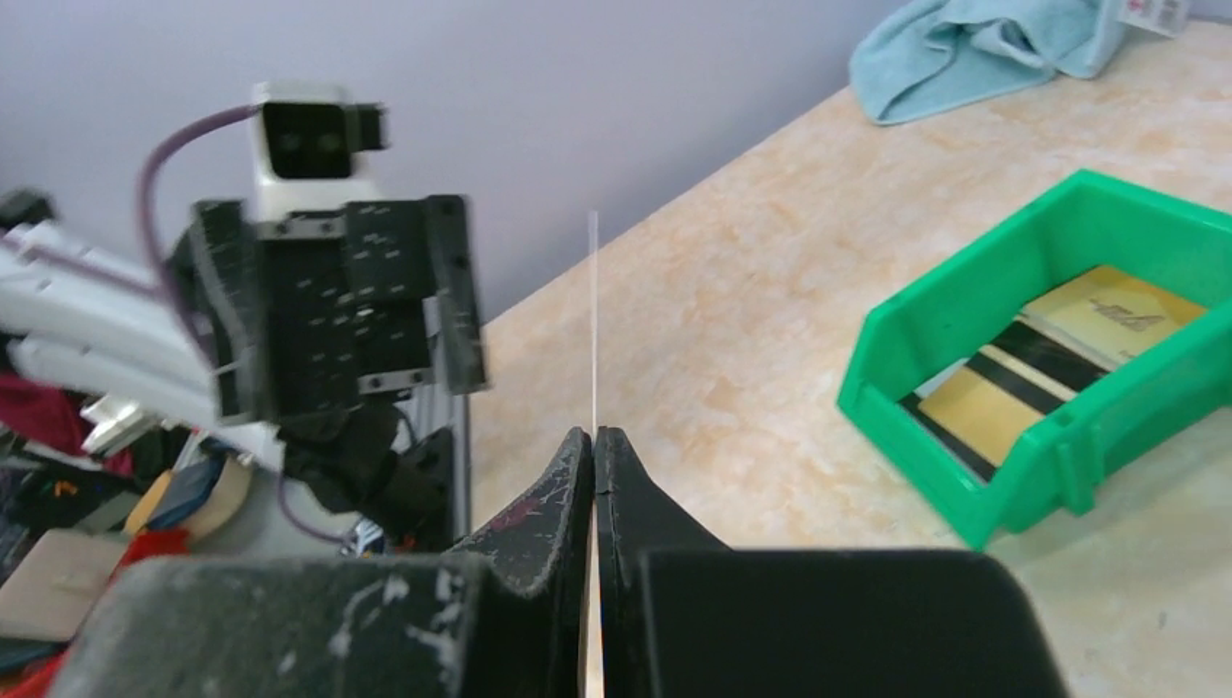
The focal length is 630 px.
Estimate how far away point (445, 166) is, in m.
0.710
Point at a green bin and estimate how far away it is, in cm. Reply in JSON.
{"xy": [1101, 221], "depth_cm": 33.8}
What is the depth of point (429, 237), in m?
0.308
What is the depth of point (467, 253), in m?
0.303
